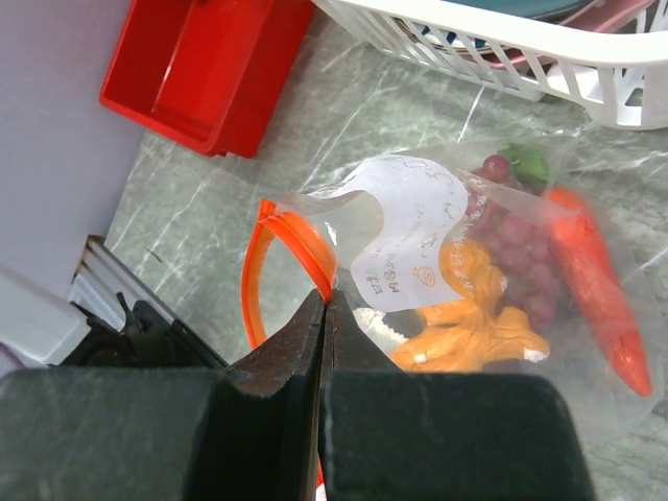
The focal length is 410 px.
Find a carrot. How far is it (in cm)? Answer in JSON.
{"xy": [578, 242], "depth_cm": 28.1}
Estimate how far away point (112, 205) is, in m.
0.713
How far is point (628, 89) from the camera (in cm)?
29.3
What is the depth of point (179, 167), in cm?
60.1
